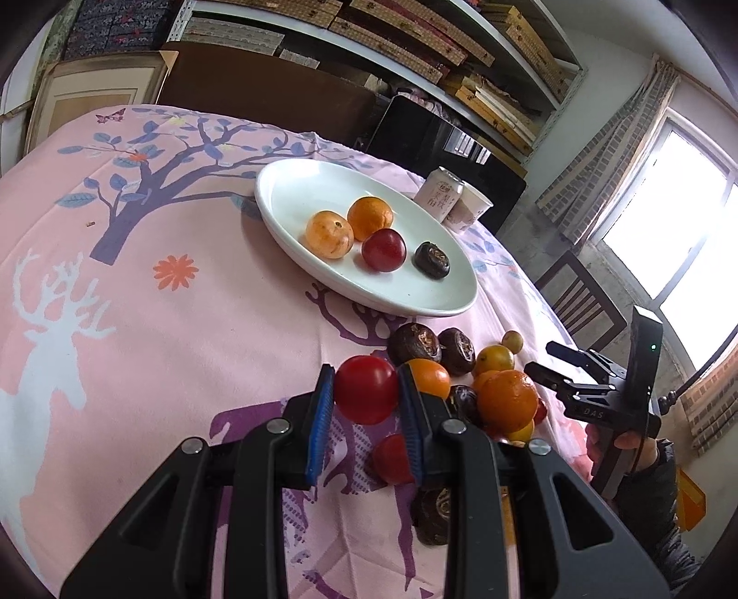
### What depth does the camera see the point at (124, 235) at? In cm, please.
15.0

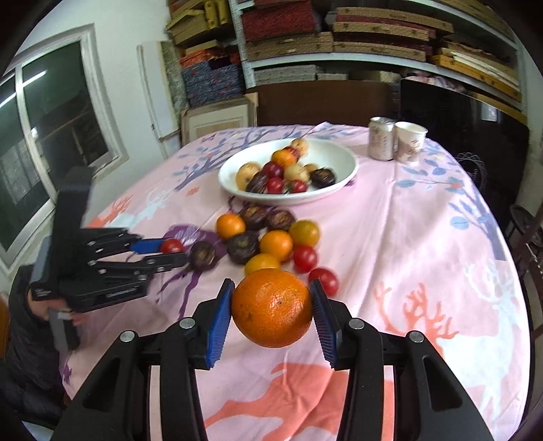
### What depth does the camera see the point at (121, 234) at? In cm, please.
19.9

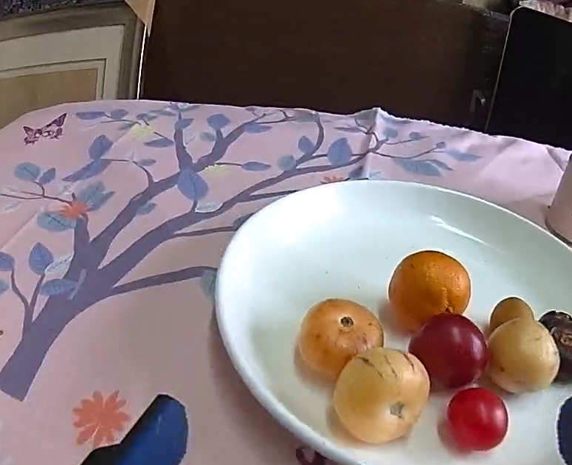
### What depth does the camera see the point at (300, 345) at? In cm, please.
21.6

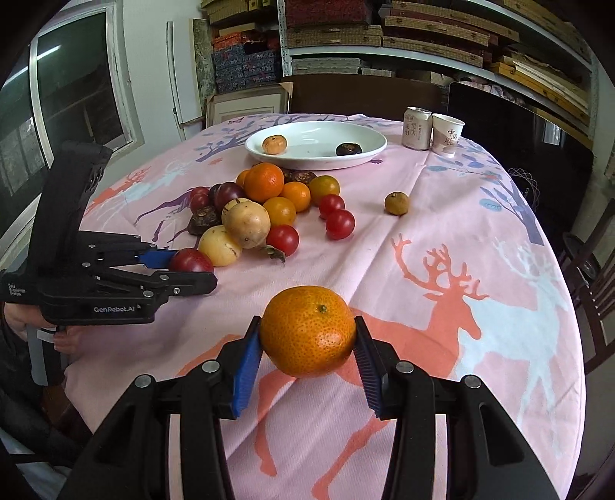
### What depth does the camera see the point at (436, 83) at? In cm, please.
82.6

